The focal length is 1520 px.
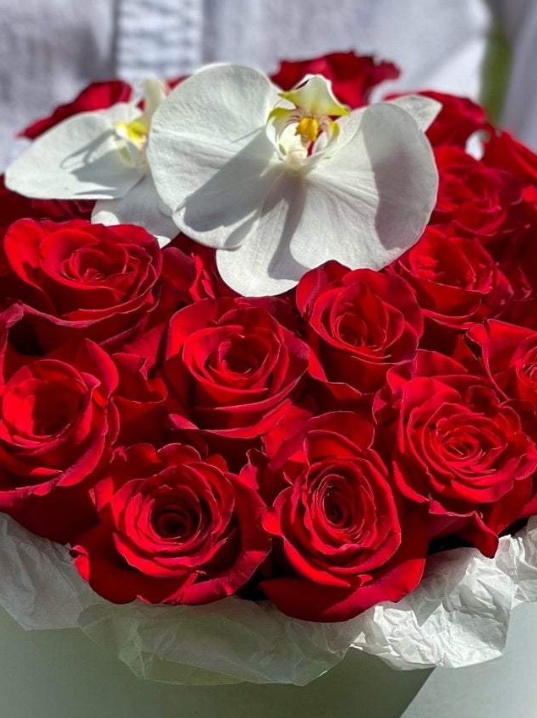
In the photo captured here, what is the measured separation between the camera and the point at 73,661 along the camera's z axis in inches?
25.3

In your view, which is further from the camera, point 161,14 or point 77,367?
point 161,14

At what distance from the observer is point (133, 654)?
599 millimetres

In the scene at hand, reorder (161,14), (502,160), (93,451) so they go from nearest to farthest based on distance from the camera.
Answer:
(93,451) < (502,160) < (161,14)

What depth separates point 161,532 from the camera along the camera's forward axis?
22.8 inches

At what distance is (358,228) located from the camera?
0.64 meters

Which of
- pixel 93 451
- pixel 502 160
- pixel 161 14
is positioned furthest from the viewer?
pixel 161 14

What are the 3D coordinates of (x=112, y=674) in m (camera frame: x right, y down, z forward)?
(-0.06, 0.13, 0.64)

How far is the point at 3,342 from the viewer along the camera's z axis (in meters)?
0.62

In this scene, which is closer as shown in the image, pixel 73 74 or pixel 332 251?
pixel 332 251

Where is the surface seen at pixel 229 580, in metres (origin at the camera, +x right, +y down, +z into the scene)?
(-0.01, 0.08, 0.57)

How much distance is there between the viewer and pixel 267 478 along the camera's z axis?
23.3 inches

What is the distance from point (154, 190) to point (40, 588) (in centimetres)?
18

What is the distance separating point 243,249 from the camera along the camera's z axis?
64cm

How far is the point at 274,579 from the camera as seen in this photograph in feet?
1.92

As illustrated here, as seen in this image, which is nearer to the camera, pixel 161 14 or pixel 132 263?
pixel 132 263

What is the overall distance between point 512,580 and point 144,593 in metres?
0.15

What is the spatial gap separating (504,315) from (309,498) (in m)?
0.14

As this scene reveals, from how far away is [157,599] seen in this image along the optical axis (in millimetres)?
569

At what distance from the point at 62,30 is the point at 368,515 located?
494 millimetres

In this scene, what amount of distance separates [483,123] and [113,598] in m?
0.34

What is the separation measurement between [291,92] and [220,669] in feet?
0.82

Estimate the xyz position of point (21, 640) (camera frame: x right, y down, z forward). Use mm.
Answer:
(-107, 122, 657)
